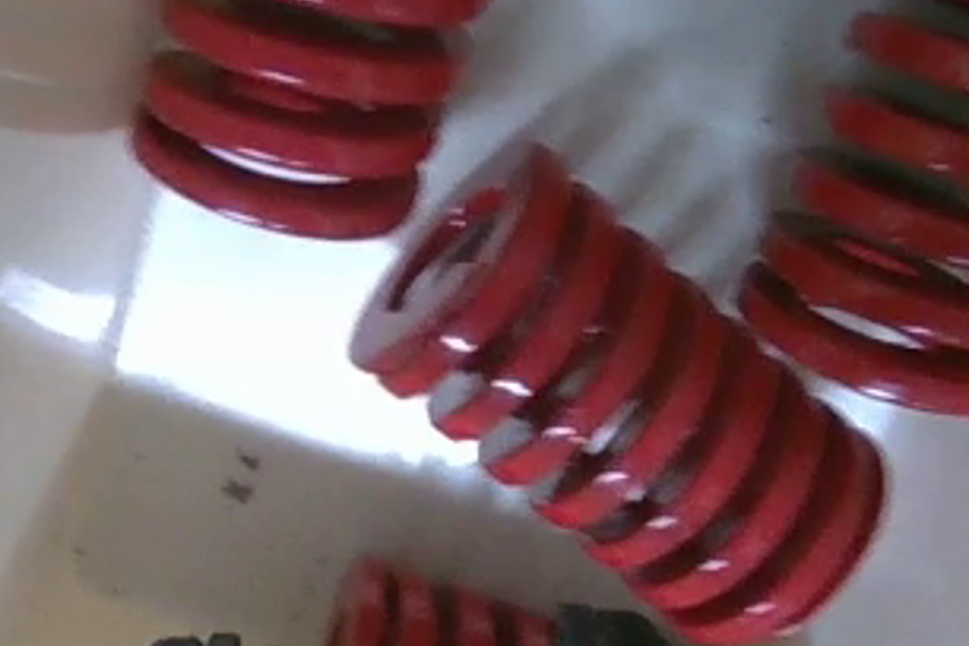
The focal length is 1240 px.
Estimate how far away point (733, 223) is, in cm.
13.9
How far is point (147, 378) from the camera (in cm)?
15.3
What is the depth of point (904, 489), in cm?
14.8
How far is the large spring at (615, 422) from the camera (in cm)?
12.1
